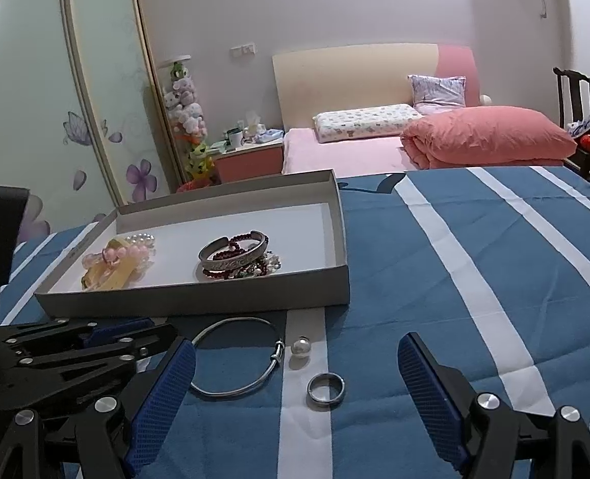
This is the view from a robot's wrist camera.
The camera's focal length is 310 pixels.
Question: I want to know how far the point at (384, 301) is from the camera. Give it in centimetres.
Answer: Roughly 22.0 centimetres.

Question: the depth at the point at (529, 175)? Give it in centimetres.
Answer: Roughly 37.9 centimetres.

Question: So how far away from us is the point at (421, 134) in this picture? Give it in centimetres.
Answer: Roughly 116.1 centimetres.

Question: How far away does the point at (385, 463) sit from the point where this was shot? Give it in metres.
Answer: Roughly 0.120 metres.

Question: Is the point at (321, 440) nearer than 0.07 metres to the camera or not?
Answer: No.

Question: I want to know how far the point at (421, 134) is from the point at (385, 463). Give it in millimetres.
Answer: Roughly 1264 millimetres.

